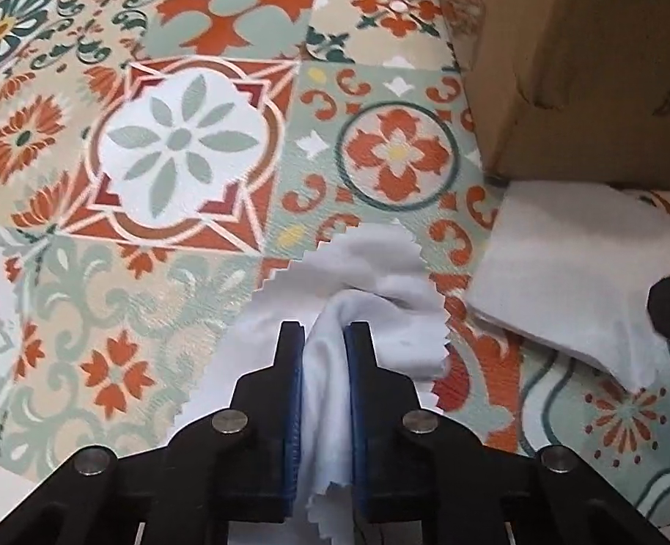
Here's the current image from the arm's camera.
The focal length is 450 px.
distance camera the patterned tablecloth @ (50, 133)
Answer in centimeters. approximately 18.2 centimeters
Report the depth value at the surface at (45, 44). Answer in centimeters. approximately 21.0 centimeters
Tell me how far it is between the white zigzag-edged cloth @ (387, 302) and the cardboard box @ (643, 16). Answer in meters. approximately 0.113 meters
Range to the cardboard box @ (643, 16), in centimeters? approximately 8.3 centimeters
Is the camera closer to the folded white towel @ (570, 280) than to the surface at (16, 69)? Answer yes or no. yes
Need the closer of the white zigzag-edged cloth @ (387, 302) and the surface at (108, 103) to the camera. the white zigzag-edged cloth @ (387, 302)
